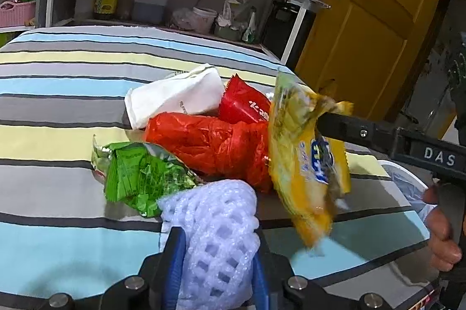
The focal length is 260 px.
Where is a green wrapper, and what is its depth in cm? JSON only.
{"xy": [142, 177], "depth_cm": 14.4}
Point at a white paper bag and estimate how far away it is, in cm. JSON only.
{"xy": [176, 94], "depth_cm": 19.5}
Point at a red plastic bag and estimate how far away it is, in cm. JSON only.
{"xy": [213, 144], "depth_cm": 17.6}
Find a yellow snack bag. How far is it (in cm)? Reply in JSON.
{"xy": [306, 165], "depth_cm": 16.9}
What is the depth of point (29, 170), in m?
0.15
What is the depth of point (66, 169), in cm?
16.0
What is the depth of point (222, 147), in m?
0.17
